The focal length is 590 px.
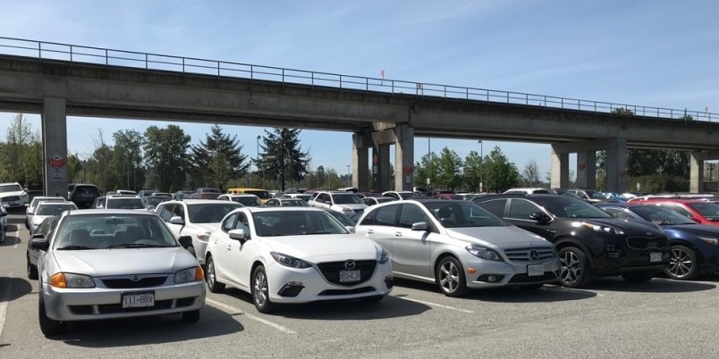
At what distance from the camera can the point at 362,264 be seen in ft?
26.5

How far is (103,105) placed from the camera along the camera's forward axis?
37.7 metres

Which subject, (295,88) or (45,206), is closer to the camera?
(45,206)

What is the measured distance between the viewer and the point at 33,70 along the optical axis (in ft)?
106

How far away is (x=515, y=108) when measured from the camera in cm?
4812

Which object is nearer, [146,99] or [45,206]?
[45,206]

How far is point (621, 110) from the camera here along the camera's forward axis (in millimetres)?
65312

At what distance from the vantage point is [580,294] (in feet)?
32.1

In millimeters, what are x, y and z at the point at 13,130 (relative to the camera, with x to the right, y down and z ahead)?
(-40604, -5726, 68812)

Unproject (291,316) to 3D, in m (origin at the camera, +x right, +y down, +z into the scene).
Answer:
(-0.92, 1.88, 8.02)

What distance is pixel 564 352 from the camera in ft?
19.5

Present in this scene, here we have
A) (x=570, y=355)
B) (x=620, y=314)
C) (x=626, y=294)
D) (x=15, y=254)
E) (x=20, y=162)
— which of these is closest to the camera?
(x=570, y=355)

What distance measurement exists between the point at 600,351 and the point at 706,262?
265 inches

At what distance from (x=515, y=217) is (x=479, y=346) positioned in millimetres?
6005

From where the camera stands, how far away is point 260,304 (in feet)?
27.1

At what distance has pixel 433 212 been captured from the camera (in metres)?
10.4

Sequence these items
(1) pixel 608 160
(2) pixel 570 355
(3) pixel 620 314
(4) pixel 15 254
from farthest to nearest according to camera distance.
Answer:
(1) pixel 608 160
(4) pixel 15 254
(3) pixel 620 314
(2) pixel 570 355

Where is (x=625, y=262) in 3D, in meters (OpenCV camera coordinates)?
(4.57, 1.42, 10.05)

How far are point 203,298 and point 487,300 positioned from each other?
14.6 feet

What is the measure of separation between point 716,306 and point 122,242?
8.48 meters

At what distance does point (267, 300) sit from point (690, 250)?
8400 millimetres

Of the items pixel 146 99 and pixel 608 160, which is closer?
pixel 146 99

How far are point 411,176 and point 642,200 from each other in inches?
1140
